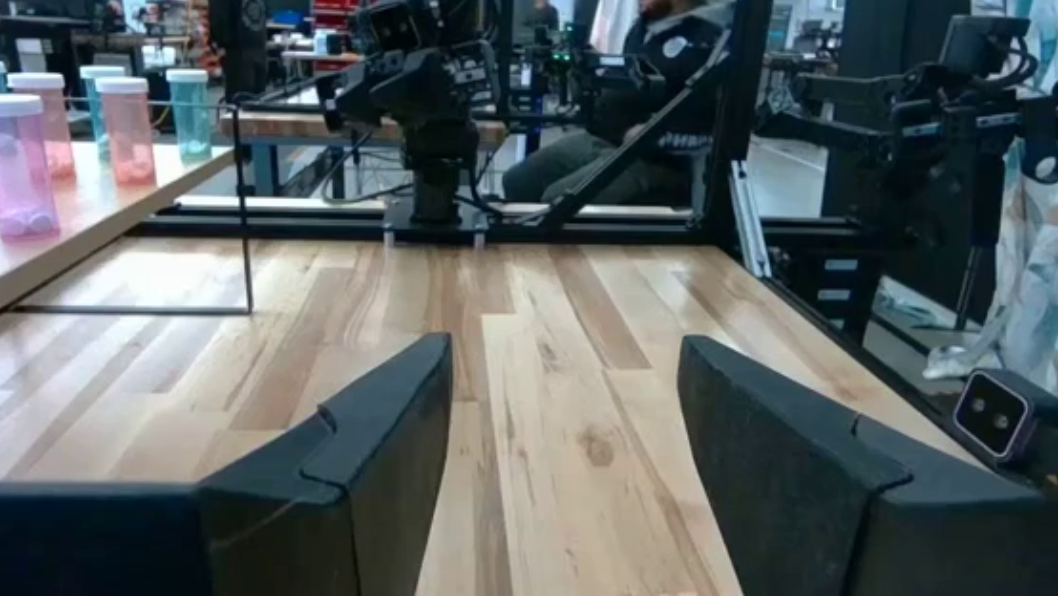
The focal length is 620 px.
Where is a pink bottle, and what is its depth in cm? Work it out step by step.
Pixel: (6, 115)
Opposite edges: (1, 93), (20, 237)
Size in the image = √((20 − 1)² + (237 − 93)²) = 145 px
True size ≈ 6.3 cm
Distance from the camera = focal length × true size ÷ size in the image = 620 × 6.3 ÷ 145 = 26.9 cm
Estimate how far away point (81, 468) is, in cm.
35.1
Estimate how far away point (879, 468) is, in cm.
6.2
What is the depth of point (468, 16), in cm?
62.9
